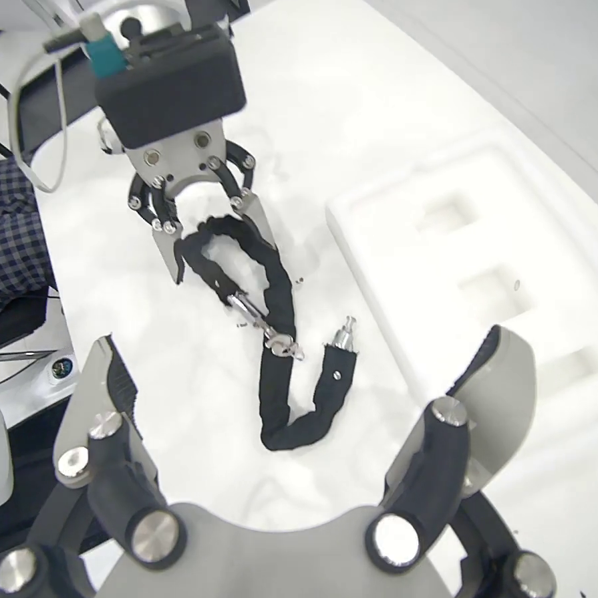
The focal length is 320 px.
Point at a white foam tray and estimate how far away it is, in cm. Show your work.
Pixel: (462, 242)
Edge pixels: (434, 154), (577, 442)
Apparent span = √((577 - 434)² + (442 - 154)²) = 322 px
Actual span ≈ 30.6 cm
Distance = focal length · actual span / apparent span = 320 · 30.6 / 322 = 30.4 cm
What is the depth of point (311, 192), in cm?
39.5
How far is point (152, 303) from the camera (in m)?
0.397
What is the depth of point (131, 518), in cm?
6.2
